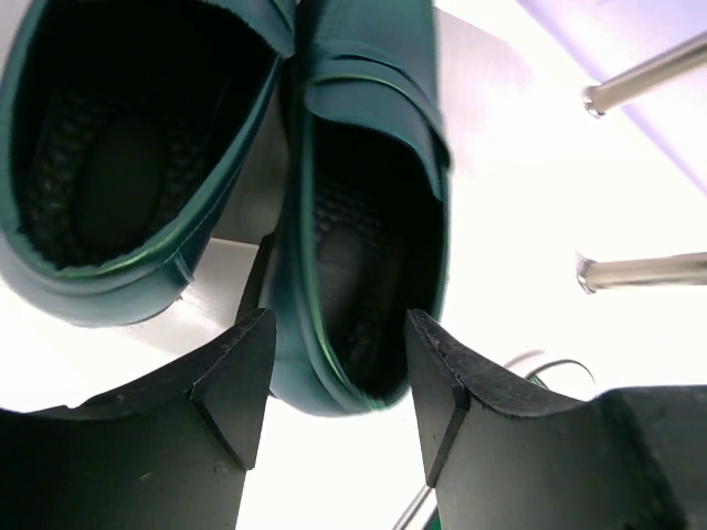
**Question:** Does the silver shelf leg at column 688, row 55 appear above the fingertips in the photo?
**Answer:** Yes.

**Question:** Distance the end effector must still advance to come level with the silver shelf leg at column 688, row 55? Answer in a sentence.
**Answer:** The silver shelf leg at column 688, row 55 is 23.3 centimeters ahead.

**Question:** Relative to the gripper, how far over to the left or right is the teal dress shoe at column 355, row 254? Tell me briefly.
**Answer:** Maybe 0.5 centimeters to the right.

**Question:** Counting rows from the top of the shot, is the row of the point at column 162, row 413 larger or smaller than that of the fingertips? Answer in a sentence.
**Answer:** The row number is larger for the point at column 162, row 413.

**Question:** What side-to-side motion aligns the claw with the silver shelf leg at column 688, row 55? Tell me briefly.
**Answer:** 24.7 centimeters to the right, more or less.

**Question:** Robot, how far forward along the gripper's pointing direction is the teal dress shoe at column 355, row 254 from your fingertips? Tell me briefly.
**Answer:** 7.3 centimeters forward.

